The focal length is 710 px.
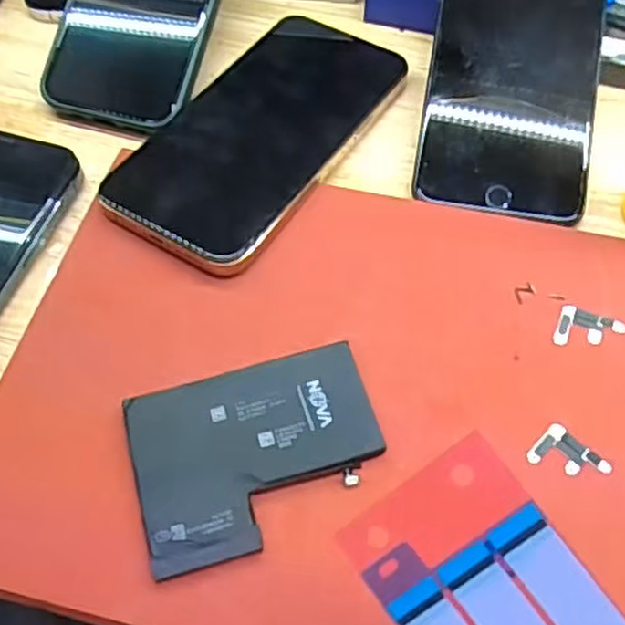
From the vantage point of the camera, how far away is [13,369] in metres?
0.276

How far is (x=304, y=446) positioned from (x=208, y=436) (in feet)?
0.114

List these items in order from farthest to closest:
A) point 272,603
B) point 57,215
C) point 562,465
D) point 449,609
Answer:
point 57,215
point 562,465
point 272,603
point 449,609

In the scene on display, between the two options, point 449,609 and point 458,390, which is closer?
point 449,609

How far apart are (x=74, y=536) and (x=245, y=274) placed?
12.0 cm

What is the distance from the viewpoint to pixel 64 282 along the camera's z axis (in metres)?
0.294

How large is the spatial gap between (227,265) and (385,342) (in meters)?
0.072

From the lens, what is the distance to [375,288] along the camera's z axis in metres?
0.292

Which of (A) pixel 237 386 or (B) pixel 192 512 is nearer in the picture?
(B) pixel 192 512

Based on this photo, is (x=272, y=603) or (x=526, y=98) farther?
(x=526, y=98)

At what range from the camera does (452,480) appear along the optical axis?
256 millimetres

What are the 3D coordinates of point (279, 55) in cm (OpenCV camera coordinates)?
(-1.7, -13.0, 36.0)

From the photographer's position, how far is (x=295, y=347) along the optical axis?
278mm

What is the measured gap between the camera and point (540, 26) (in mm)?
330

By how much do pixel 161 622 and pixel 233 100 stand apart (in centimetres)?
22.7

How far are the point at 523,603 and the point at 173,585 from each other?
123 mm

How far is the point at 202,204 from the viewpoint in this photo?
0.301 m

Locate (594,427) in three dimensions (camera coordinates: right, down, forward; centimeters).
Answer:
(10.5, 4.3, 26.7)

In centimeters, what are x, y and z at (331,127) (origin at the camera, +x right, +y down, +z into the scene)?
(0.9, -8.6, 33.0)

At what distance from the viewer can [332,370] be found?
27.3 cm

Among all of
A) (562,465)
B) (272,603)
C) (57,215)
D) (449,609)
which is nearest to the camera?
(449,609)

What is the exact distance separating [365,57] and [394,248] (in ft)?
0.374

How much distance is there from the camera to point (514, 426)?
0.266m
